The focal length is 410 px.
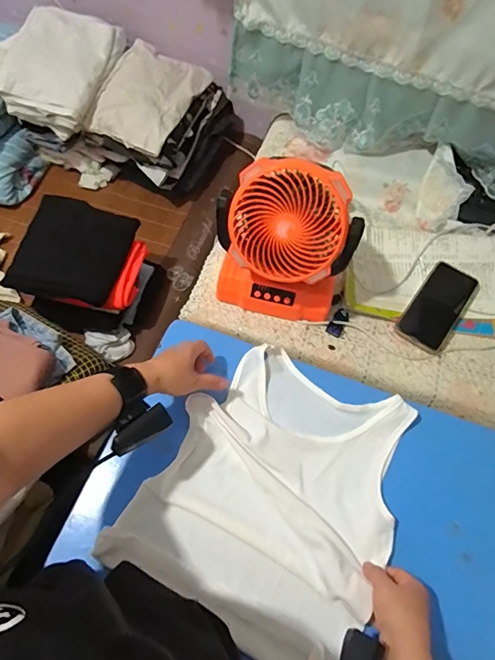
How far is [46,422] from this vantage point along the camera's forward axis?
1.211 feet

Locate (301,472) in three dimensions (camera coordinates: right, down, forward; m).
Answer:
(0.074, 0.197, 0.561)

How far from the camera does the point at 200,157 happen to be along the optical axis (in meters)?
1.216

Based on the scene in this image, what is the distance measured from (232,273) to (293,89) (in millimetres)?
447

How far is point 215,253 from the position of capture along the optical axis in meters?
0.765

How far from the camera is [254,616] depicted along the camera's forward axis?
0.484m

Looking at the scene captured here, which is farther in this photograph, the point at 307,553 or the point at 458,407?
the point at 458,407

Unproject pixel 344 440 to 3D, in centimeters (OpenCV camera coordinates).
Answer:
(13.7, 15.8, 58.3)

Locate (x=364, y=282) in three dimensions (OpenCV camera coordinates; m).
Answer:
(0.200, -0.080, 0.713)

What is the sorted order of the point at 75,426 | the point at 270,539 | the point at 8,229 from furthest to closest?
the point at 8,229, the point at 270,539, the point at 75,426

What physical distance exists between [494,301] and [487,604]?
1.489 feet

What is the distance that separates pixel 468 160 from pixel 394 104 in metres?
0.176

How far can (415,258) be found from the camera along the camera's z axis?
74.2 centimetres

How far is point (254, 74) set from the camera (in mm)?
837

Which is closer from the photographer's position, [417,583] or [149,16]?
[417,583]

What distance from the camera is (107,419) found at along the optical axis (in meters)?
0.425

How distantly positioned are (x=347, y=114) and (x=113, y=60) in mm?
708

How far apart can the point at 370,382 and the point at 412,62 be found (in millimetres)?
521

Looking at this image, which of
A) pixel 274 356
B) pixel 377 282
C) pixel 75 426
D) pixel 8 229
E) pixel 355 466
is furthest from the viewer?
pixel 8 229

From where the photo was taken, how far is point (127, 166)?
1.197 meters

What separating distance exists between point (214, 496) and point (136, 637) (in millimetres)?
341

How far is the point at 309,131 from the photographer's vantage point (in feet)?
2.747

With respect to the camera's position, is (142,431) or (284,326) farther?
(284,326)
